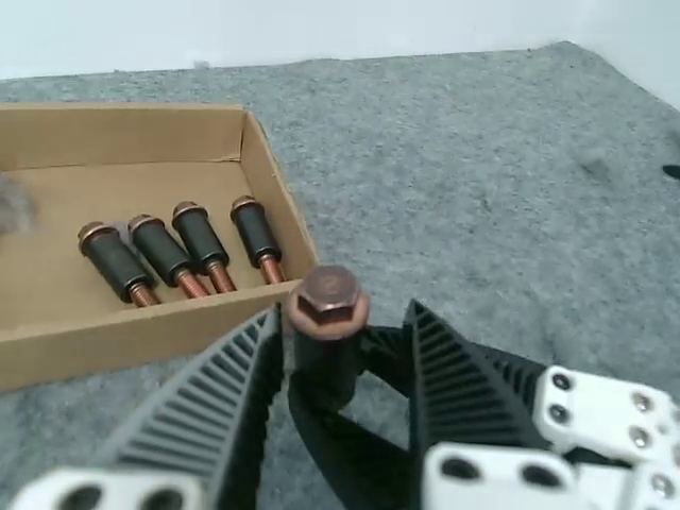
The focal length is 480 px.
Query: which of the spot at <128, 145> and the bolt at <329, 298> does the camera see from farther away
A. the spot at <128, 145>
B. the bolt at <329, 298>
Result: A
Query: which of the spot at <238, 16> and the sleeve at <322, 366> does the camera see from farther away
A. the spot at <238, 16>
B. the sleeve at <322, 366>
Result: A
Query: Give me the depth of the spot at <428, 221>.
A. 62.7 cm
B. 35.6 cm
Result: B
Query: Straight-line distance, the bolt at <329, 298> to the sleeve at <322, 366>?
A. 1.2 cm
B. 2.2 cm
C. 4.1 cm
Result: B
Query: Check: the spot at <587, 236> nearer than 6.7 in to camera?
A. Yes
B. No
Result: B
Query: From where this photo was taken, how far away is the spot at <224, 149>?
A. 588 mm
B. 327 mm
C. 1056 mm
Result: B
